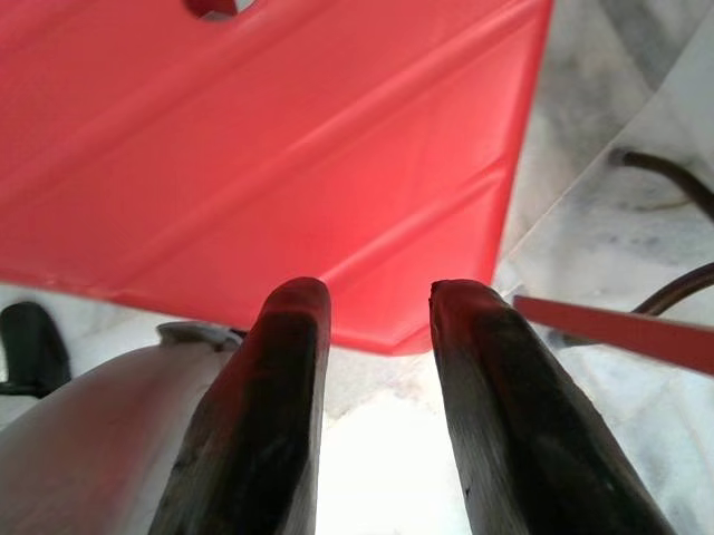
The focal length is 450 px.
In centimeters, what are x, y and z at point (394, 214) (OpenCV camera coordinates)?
(1.6, -1.9, 18.1)

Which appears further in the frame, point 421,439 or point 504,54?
point 421,439

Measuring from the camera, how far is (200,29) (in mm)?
162

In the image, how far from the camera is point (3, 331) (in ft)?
1.896

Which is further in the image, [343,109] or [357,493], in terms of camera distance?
[357,493]

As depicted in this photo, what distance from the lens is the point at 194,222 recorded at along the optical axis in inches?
7.39

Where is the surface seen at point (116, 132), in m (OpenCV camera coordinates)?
(-0.090, -0.049, 0.170)

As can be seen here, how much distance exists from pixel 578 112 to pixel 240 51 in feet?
1.918

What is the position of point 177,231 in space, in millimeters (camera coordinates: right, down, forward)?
(-75, -12, 190)

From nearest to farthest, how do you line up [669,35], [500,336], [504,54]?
[500,336] < [504,54] < [669,35]

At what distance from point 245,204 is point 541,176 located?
0.540m

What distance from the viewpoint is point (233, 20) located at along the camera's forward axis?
6.51 inches

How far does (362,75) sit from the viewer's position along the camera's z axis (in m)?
0.175

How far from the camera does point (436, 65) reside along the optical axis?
175 millimetres

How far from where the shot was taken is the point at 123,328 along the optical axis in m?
0.589

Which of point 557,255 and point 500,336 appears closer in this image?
point 500,336

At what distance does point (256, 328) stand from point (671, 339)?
223mm

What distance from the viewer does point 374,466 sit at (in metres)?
0.635

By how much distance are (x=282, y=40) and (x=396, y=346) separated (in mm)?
130

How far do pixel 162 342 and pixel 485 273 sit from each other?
0.497 feet

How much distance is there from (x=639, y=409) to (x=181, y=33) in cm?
76.4

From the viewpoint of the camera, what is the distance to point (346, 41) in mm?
170

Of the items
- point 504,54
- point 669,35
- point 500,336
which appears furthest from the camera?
point 669,35
